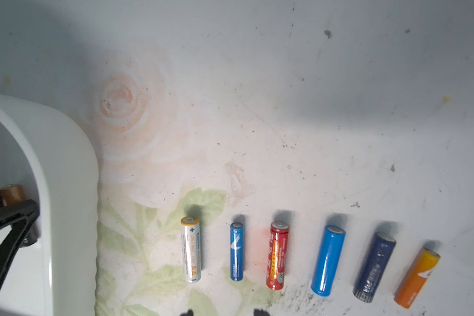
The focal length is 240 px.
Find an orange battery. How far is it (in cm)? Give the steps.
Pixel: (427, 260)
Opposite edges: (399, 304), (432, 251)
Size in the image = sqrt((432 - 399)^2 + (304 - 251)^2) = 62 px
Real size ≈ 4.5 cm
Depth = focal length * real size / size in the image = 240 * 4.5 / 62 = 17.4 cm
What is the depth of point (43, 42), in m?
0.17
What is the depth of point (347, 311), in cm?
19.5
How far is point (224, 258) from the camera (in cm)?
19.7
